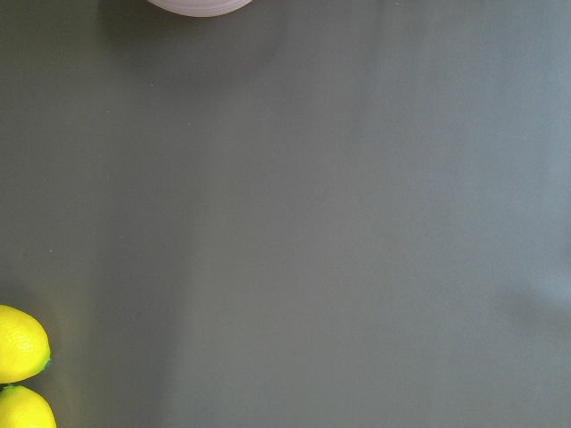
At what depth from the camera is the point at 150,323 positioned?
42.2cm

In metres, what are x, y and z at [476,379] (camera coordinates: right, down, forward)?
(0.203, 0.178, 0.440)

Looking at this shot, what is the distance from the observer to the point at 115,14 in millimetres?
440

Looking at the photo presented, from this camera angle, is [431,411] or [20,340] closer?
[20,340]

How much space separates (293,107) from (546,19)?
312mm

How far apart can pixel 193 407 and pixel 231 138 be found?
28.0 centimetres

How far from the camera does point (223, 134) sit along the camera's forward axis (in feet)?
1.44

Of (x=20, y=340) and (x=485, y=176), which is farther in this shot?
(x=485, y=176)

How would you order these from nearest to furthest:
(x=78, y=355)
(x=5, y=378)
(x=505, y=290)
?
(x=5, y=378), (x=78, y=355), (x=505, y=290)

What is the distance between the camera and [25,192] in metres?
0.42

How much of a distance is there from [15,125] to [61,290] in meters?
0.18

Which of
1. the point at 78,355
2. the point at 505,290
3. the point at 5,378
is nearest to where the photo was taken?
the point at 5,378

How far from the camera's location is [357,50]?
0.46 meters

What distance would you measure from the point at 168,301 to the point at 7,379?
0.15m

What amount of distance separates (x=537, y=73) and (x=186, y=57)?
1.291 ft

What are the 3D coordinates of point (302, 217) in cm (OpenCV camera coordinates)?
(1.6, 0.5, 43.9)

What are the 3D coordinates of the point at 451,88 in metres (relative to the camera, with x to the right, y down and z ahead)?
(0.184, -0.138, 0.459)

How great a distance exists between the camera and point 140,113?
1.427 ft

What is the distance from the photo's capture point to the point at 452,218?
1.475ft

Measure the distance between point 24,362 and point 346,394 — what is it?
0.31 metres

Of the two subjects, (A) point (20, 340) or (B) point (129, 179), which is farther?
(B) point (129, 179)

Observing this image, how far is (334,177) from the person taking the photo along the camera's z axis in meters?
0.44

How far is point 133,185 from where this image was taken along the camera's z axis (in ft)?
1.41
